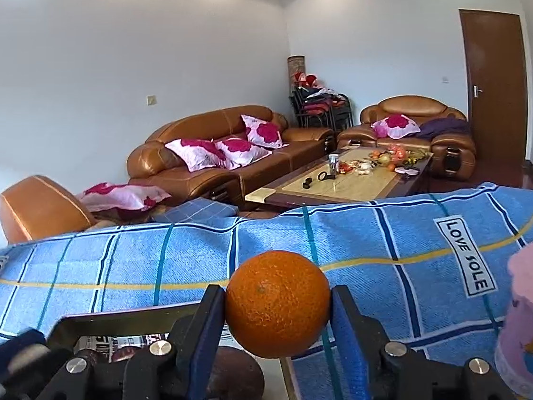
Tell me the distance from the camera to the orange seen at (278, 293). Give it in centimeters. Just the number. 10.7
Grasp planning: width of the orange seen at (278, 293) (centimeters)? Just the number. 4.2
